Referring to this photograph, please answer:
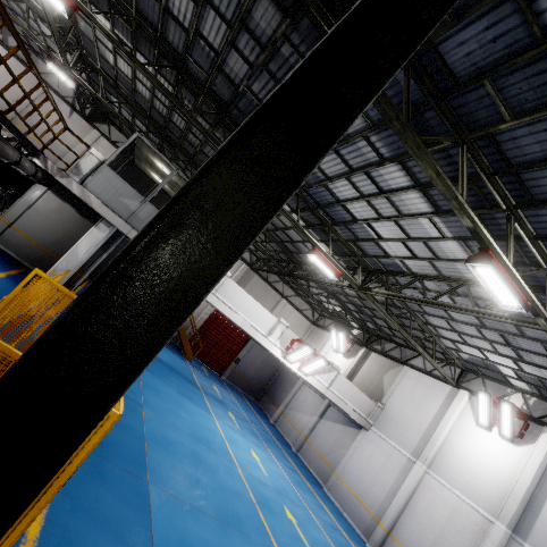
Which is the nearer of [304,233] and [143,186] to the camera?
[304,233]

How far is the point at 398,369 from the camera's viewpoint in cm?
2123

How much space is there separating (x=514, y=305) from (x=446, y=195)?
3.03m

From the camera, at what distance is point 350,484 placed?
18370 mm

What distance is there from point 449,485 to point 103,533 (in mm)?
14154

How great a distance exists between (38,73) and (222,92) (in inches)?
195

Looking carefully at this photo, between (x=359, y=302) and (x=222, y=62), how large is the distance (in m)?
14.6

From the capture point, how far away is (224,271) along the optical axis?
1.85 metres

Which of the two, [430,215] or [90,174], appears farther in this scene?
[90,174]

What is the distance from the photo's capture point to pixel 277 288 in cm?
3030

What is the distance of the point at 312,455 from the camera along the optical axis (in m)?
21.8

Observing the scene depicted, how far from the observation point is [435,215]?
9304 mm

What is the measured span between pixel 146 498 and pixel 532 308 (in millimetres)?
9045

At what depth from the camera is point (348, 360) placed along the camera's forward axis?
2517cm

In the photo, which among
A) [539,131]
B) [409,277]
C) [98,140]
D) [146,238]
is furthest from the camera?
[98,140]

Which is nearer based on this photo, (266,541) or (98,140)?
(266,541)

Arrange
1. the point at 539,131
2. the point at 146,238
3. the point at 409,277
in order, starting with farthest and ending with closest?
1. the point at 409,277
2. the point at 539,131
3. the point at 146,238

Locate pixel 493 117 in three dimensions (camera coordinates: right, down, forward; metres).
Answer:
(3.83, -2.72, 6.09)

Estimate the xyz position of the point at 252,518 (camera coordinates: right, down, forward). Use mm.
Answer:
(-545, 6660, 10078)

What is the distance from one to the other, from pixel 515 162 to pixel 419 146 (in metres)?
1.92

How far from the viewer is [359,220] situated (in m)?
12.6

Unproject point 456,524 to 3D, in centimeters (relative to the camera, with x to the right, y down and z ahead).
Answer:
(701, 956, 1369)

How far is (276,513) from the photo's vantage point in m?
11.6
